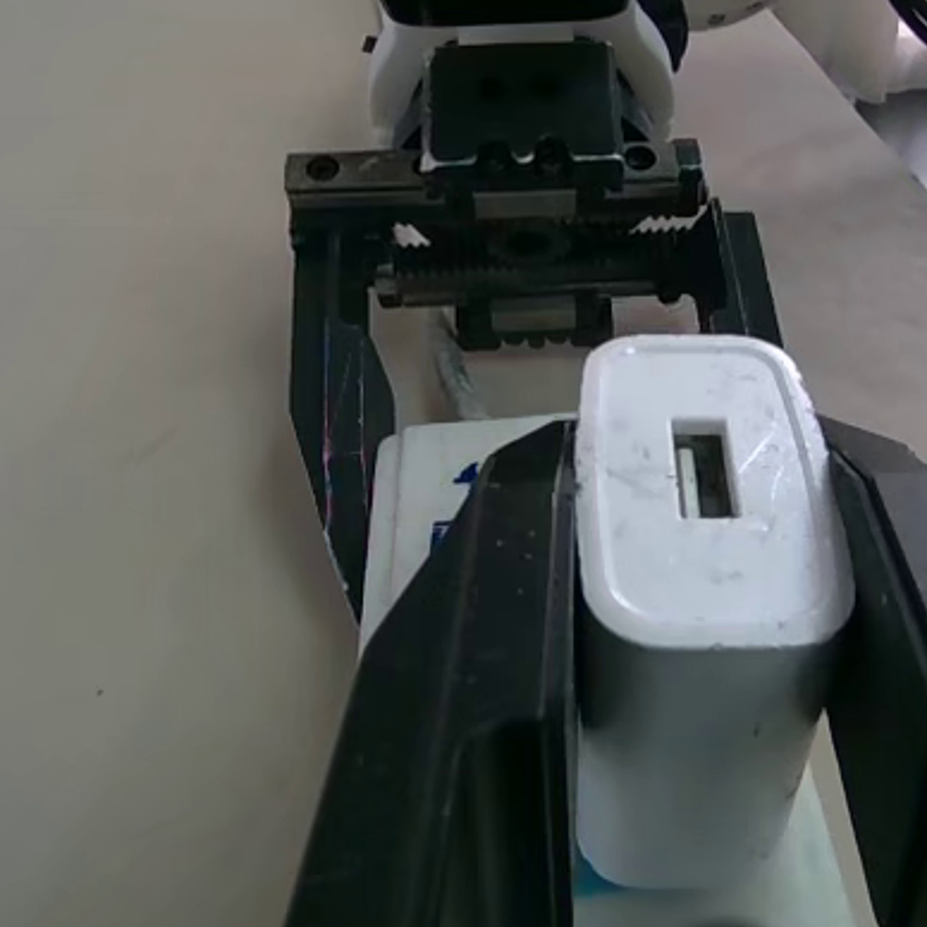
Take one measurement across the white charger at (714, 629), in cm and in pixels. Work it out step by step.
Actual size ≈ 5.8 cm
Endpoints: (714, 335), (714, 887)
Size in the image = 887 - 335 = 552 px
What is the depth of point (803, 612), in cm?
7.3
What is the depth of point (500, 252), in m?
0.18
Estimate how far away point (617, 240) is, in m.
0.19
